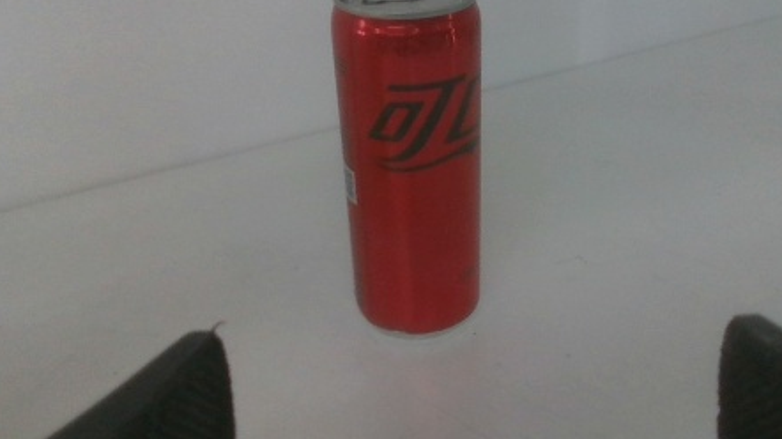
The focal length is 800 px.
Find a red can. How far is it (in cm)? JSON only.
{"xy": [406, 11], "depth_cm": 27.0}
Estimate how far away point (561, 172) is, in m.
0.48
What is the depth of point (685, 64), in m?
0.62
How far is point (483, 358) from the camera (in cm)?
34.2
